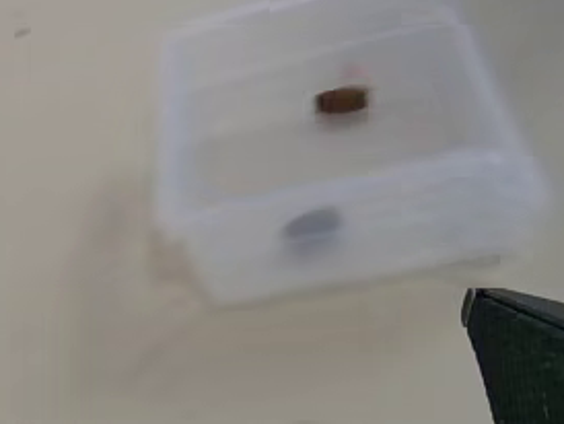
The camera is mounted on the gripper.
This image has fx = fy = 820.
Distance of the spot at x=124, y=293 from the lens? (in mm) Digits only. 250
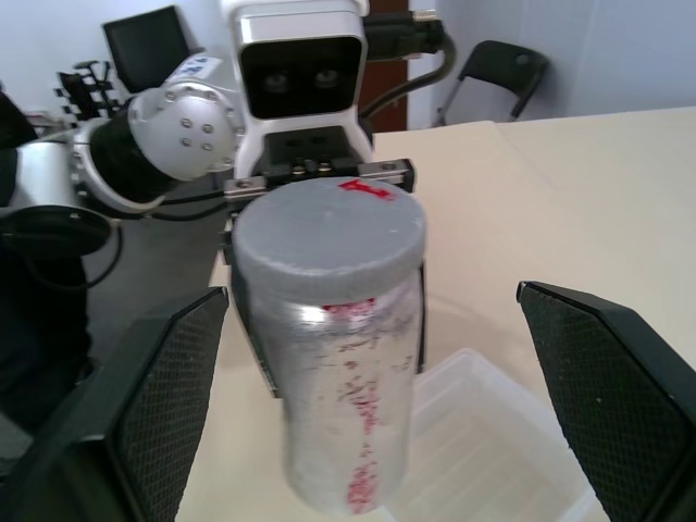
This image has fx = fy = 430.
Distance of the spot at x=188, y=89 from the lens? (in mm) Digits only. 227
